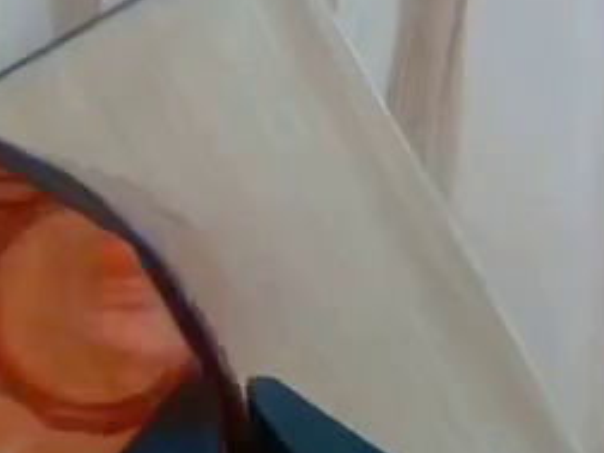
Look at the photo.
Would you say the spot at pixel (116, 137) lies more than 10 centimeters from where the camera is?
Yes

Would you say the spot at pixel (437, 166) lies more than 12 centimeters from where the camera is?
Yes

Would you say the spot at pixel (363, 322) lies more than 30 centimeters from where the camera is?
No

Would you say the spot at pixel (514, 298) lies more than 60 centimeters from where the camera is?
No

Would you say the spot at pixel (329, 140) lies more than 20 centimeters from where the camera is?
Yes

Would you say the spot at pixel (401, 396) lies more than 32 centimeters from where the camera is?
No

